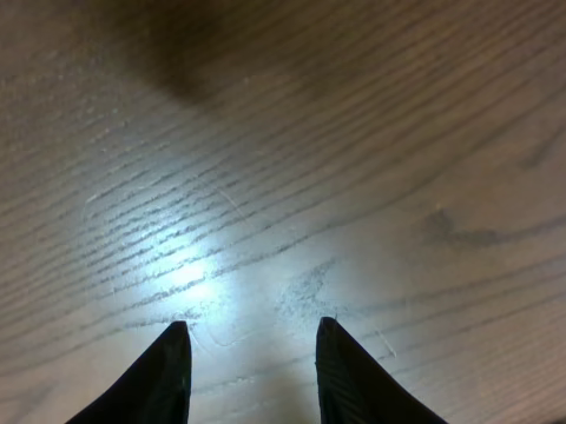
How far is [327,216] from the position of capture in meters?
0.179

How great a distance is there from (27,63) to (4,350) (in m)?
0.136

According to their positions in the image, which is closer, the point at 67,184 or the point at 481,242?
the point at 67,184

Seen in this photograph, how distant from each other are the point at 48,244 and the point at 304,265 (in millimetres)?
116

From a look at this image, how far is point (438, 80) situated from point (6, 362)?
0.238 metres

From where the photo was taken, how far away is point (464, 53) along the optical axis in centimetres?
16.2

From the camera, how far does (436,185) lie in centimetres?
18.4

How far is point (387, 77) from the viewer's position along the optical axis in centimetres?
15.9

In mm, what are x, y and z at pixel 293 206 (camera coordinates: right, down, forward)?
(4, -2, 174)

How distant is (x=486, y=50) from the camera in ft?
0.534

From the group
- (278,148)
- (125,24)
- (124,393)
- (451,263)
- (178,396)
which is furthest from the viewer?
(451,263)

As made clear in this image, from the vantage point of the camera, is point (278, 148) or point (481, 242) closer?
point (278, 148)

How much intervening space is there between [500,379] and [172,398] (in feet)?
0.804

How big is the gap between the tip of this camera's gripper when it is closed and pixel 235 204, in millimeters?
83

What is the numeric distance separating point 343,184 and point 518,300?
0.131m

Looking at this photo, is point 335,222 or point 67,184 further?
point 335,222

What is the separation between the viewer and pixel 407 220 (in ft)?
0.619

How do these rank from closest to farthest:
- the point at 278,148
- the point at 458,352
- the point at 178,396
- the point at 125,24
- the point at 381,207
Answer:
1. the point at 178,396
2. the point at 125,24
3. the point at 278,148
4. the point at 381,207
5. the point at 458,352

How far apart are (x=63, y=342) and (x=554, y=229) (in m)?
0.255

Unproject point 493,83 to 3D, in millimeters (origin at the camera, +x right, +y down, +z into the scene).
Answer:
(89, -55, 169)

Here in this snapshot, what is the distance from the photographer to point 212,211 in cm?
16.7

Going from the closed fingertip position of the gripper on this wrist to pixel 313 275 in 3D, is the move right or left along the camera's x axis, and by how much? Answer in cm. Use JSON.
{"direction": "right", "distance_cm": 2.3}

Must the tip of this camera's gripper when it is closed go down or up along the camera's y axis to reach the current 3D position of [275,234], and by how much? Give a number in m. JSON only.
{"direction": "up", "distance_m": 0.024}

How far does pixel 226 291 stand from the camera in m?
0.185

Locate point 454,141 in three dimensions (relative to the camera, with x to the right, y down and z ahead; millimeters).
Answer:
(76, -31, 177)

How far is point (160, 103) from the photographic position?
145 millimetres

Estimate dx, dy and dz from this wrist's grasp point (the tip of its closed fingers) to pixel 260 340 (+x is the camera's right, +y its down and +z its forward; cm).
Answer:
(-0.4, 3.3, 10.6)
